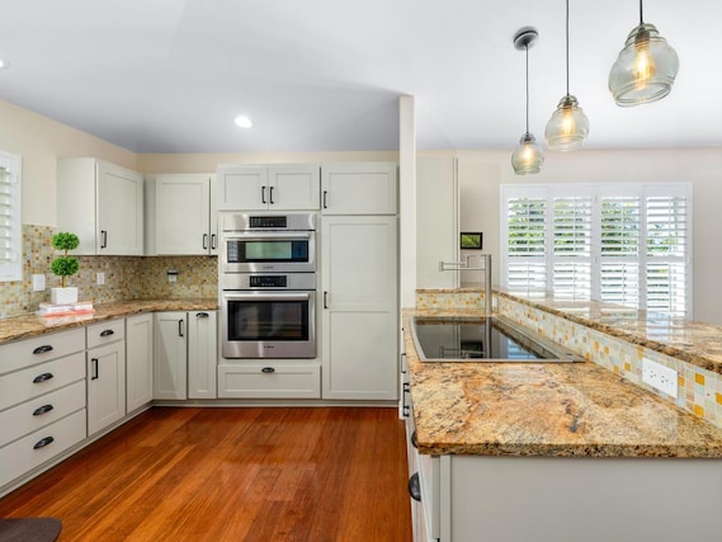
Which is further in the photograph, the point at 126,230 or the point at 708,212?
the point at 708,212

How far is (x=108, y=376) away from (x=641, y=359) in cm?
303

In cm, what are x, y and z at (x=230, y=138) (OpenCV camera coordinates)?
(-118, -118, 367)

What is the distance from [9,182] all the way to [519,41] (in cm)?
326

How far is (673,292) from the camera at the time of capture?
4191 mm

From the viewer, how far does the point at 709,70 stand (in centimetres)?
269

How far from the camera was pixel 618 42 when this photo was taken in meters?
2.30

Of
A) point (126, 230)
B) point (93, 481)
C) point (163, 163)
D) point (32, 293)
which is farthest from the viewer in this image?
point (163, 163)

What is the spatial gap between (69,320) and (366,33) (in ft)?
8.00

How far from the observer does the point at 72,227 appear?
309 centimetres

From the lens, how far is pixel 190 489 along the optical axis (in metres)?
2.17

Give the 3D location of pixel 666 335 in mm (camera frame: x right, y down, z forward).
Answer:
(831, 177, 1160)

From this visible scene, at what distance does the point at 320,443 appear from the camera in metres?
2.73

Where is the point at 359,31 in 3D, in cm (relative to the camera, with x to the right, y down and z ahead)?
(-1, -125, 216)

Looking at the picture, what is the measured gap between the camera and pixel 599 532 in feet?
2.67

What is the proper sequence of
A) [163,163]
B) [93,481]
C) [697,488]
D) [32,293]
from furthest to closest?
[163,163] > [32,293] > [93,481] > [697,488]

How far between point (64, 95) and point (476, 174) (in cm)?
352

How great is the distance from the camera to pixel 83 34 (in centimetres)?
211

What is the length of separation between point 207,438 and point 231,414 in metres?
0.46

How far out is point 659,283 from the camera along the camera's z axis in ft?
13.7

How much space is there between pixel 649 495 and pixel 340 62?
245cm

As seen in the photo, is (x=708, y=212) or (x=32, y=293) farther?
(x=708, y=212)

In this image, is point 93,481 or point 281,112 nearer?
point 93,481
